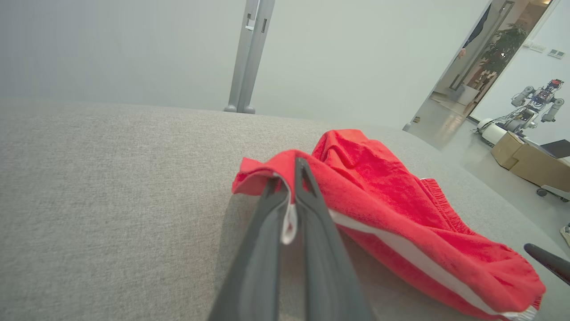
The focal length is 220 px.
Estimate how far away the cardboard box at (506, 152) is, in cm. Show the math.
Actual size ≈ 27.0 cm
Edge pixels: (498, 162), (519, 138)
Size in the image = √((519 - 498)² + (162 - 138)²) = 32 px
Depth = focal length · actual size / size in the image = 220 · 27.0 / 32 = 185.6 cm
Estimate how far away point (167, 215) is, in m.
0.178
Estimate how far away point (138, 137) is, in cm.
24.5
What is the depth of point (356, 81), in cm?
86.8
